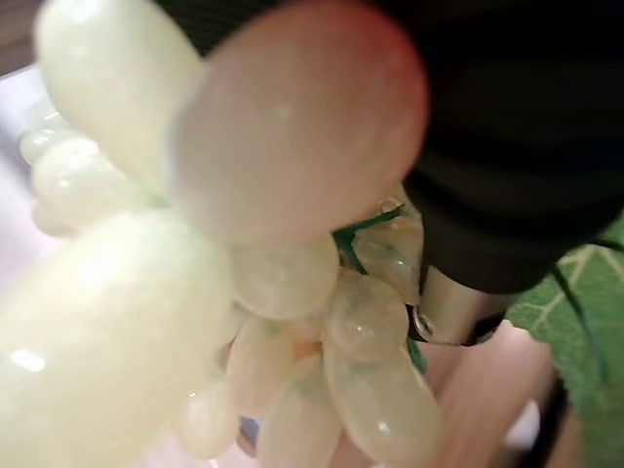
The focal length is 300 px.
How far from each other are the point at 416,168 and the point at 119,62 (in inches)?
2.62

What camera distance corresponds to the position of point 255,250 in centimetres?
7.6

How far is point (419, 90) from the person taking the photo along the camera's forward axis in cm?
5.4

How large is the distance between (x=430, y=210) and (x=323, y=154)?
2.8 centimetres

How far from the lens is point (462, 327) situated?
0.094 meters

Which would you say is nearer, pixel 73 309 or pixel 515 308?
pixel 73 309

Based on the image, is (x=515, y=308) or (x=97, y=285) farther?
(x=515, y=308)

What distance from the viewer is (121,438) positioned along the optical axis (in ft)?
0.266

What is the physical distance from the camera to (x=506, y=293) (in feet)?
0.267

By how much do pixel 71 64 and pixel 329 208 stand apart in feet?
0.204

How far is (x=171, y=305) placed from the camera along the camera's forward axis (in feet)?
0.244

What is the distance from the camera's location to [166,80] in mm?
63

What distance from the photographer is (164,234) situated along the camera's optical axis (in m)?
0.073

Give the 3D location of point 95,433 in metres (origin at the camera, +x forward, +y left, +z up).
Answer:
(0.076, 0.055, -0.044)

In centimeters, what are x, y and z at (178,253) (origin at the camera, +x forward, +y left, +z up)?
(7.4, 3.3, 0.0)

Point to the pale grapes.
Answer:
[293,284]

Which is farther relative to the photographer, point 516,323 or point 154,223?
point 516,323

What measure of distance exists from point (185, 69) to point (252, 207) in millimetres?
30
